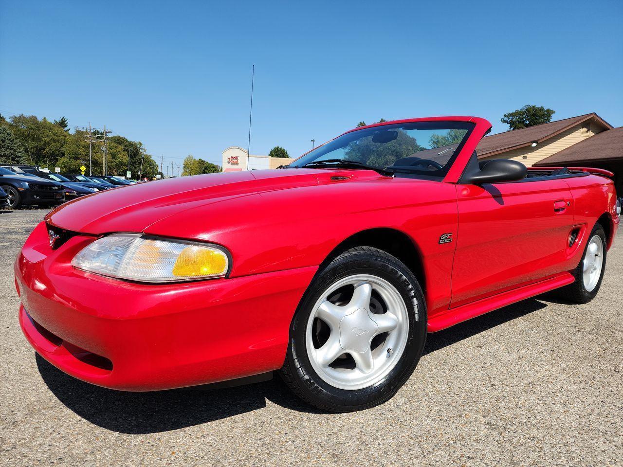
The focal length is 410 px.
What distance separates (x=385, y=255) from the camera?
1774 mm

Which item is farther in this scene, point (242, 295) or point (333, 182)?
point (333, 182)

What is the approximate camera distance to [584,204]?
9.71 feet

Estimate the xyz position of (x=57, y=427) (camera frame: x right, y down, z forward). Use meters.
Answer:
(-0.97, 0.74, 1.56)

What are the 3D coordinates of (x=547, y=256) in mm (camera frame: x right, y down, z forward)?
(1531, 147, 2652)

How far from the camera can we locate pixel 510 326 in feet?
9.21

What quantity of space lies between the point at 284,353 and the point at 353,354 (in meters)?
0.37

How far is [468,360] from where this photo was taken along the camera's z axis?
7.38ft

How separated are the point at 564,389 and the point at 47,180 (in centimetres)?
1415

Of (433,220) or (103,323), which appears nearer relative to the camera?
(103,323)

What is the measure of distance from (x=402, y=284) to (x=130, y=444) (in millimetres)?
1229

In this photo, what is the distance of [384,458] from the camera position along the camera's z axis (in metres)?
1.43

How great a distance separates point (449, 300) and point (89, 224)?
1.68 metres

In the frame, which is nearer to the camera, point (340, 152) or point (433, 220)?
point (433, 220)

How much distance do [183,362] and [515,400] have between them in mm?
1472

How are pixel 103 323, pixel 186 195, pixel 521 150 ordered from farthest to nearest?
1. pixel 521 150
2. pixel 186 195
3. pixel 103 323

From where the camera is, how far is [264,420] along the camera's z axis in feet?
5.42

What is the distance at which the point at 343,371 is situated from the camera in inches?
69.2

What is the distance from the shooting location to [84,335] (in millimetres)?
1361

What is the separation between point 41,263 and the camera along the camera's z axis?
1592 mm

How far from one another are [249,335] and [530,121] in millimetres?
58400

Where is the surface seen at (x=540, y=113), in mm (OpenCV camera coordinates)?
(28140, -14774, 50312)

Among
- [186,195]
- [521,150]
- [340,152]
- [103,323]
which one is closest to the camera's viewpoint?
[103,323]
